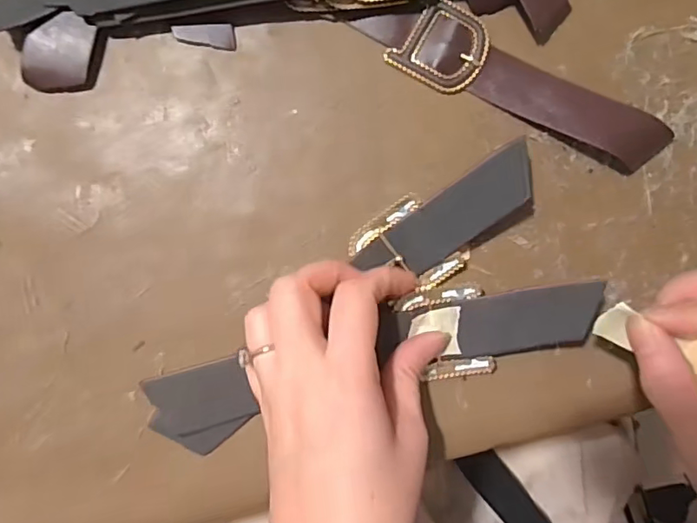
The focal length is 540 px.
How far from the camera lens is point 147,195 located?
291 mm

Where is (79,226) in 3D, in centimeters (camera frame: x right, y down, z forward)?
(-13.7, -2.0, 29.0)

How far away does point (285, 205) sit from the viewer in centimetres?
29.3

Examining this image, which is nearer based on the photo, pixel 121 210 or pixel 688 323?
pixel 688 323

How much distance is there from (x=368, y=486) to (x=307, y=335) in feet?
0.216

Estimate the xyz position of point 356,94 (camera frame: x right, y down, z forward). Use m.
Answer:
(0.005, -0.094, 0.291)

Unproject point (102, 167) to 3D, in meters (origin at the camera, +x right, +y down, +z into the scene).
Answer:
(-0.127, -0.051, 0.290)

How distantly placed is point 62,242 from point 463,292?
20.9 cm

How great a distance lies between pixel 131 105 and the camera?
0.291 m

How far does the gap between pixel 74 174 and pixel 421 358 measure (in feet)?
0.664

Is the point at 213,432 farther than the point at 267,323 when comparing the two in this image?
Yes

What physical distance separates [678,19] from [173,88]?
11.59 inches

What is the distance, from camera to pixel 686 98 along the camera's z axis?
0.289m

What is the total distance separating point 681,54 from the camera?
0.289 metres

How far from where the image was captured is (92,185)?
289mm

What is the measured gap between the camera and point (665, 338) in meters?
0.227

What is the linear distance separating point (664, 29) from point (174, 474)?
36.4 centimetres

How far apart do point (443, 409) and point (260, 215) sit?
0.141 m

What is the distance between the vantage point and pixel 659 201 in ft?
0.952

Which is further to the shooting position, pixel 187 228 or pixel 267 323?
pixel 187 228

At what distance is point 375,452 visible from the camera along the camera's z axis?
0.233 m
